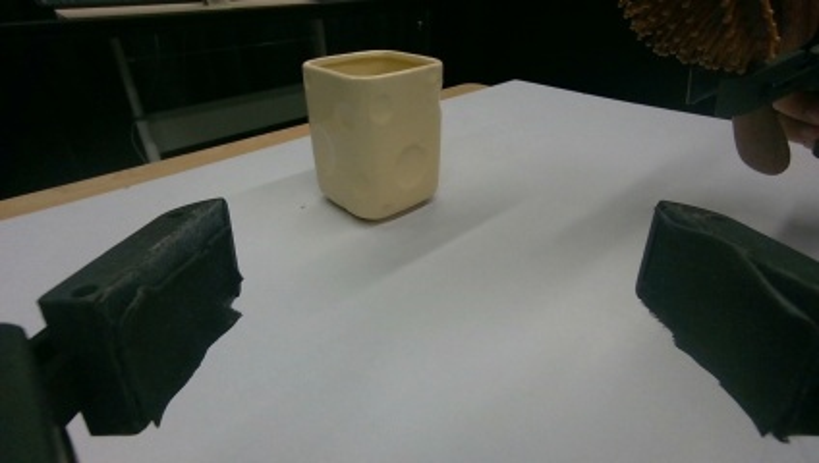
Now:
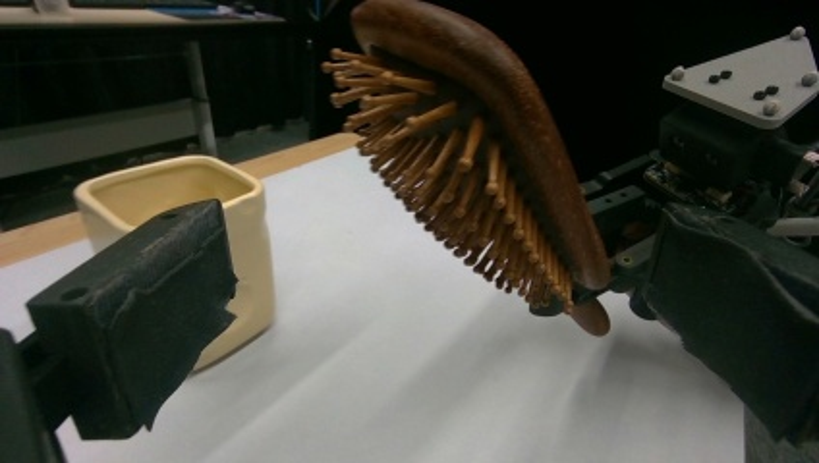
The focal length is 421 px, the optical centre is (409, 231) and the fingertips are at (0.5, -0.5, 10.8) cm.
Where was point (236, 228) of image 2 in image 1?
[422, 91]
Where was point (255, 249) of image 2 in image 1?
[431, 117]
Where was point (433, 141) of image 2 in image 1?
out of view
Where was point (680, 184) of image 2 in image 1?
out of view
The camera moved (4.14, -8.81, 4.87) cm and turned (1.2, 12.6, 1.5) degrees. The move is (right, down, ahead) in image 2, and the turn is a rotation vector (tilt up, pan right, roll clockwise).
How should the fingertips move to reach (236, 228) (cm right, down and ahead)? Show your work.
Same point in image 1: (422, 91)
Lens distortion: small
Corrected for the turn = (422, 91) rotated by (-1.2, -12.6, -1.5) degrees = (325, 99)
Disparity in y = 99 − 228 = -129 px
Pixels from centre = 99 − 231 = -132 px
Depth = (focal length × move down − pixels from centre × move ahead) / disparity = (421 × (-8.81) − (-132) × 4.87) / (-129) = (-3709.01 − (-642.84)) / (-129) = -3066.17 / (-129) = 23.8 cm
Right of the camera = (x − centre x) × depth / focal length = (236 − 409) × 23.8 / 421 = -9.8 cm
Down from the camera = (y − centre y) × depth / focal length = (228 − 231) × 23.8 / 421 = -0.2 cm
Offset = (right, down, depth) − fingertips = (-9.8, -0.2, 23.8) − (0.5, -0.5, 10.8) = (-10.3, 0.3, 13.0) cm
Would closing now pinch that exact spot? no
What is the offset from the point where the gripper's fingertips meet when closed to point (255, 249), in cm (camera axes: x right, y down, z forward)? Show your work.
Same point in image 1: (431, 117)
Lens distortion: small
Corrected for the turn = (431, 117) rotated by (-1.2, -12.6, -1.5) degrees = (335, 126)
Disparity in y = 126 − 249 = -123 px
Pixels from centre = 126 − 231 = -105 px
Depth = (focal length × move down − pixels from centre × move ahead) / disparity = (421 × (-8.81) − (-105) × 4.87) / (-123) = (-3709.01 − (-511.35)) / (-123) = -3197.66 / (-123) = 26.0 cm
Right of the camera = (x − centre x) × depth / focal length = (255 − 409) × 26.0 / 421 = -9.5 cm
Down from the camera = (y − centre y) × depth / focal length = (249 − 231) × 26.0 / 421 = 1.1 cm
Offset = (right, down, depth) − fingertips = (-9.5, 1.1, 26.0) − (0.5, -0.5, 10.8) = (-10.0, 1.6, 15.2) cm
Would closing now pinch that exact spot? no
